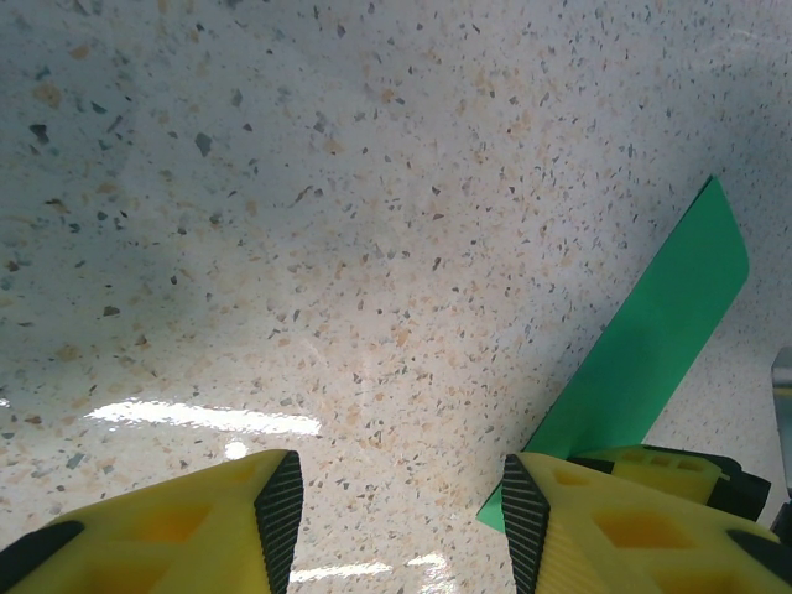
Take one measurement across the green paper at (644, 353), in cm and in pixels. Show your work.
Physical span ≈ 14.9 cm
Endpoints: (576, 454), (735, 222)
Span in pixels = √((735 − 576)² + (454 − 222)²) = 281 px
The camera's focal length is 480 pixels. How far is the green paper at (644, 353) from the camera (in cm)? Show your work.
Distance from the camera = focal length × physical span ÷ span in pixels = 480 × 14.9 ÷ 281 = 25.5 cm
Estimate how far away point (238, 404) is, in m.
0.12
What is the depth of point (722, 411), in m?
0.33
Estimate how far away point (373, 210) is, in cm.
12.8
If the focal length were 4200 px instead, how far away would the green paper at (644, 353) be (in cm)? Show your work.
Distance from the camera = focal length × physical span ÷ span in pixels = 4200 × 14.9 ÷ 281 = 222.7 cm
